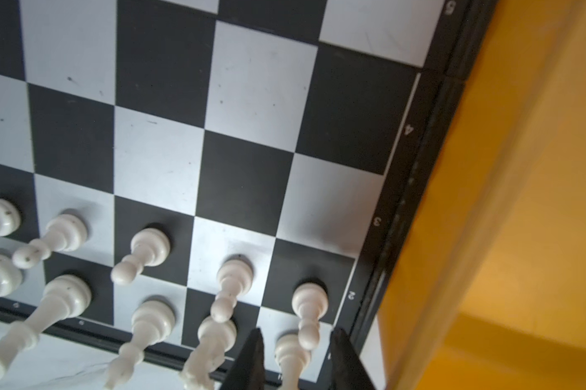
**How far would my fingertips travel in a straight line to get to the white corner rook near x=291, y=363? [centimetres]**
Roughly 3.9 centimeters.

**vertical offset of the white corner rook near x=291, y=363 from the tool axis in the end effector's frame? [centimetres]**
3.5 centimeters down.

